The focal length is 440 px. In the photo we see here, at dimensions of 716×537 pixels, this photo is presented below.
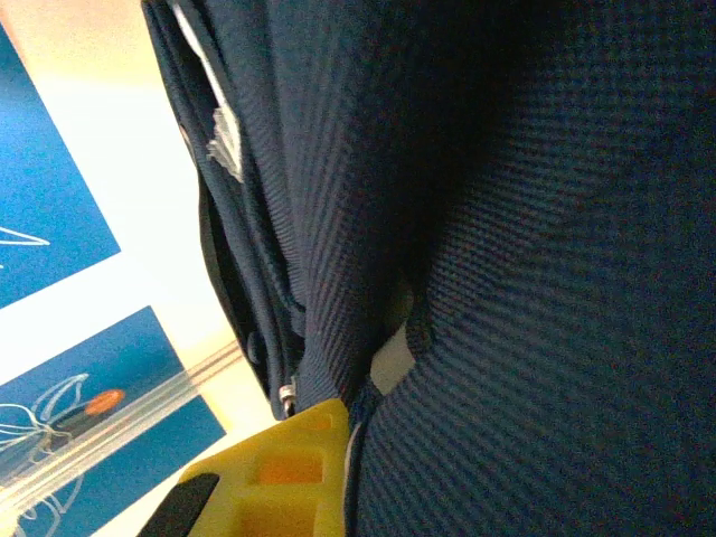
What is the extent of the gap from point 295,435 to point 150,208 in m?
0.511

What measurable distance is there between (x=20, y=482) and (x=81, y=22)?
728 millimetres

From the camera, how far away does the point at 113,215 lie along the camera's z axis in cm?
49.0

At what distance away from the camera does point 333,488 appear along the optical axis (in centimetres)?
6.1

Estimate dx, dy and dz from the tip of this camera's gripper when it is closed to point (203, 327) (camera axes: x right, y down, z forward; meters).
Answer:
(-0.269, 0.073, 0.680)

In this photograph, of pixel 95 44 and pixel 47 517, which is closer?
pixel 95 44

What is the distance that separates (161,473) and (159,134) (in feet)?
1.962

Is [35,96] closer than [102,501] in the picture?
Yes

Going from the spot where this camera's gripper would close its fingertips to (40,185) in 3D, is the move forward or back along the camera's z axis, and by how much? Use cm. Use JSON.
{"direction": "forward", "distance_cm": 31.8}

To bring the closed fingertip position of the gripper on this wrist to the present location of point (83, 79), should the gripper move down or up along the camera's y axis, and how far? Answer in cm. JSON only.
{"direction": "up", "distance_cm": 19.6}

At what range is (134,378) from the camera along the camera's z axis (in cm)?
74.0

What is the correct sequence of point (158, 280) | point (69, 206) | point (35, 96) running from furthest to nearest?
point (158, 280) > point (69, 206) > point (35, 96)

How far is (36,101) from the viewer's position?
1.191 ft

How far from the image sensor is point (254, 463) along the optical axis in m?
0.068

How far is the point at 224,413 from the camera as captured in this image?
0.832 m

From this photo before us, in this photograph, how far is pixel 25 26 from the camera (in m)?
0.326

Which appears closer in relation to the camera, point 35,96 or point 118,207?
point 35,96

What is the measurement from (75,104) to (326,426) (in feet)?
1.400

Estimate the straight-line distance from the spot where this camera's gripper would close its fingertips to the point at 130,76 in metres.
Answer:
0.425

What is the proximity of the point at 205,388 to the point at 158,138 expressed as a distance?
0.550m

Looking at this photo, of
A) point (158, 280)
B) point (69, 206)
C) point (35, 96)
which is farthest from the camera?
point (158, 280)

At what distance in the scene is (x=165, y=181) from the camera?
507 millimetres

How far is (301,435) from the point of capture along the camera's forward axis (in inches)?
2.96

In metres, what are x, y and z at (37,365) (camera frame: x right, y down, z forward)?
(-0.414, 0.129, 0.566)

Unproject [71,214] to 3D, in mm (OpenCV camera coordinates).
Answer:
(-296, -55, 454)

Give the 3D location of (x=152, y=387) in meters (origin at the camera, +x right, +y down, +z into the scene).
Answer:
(-0.370, 0.222, 0.800)
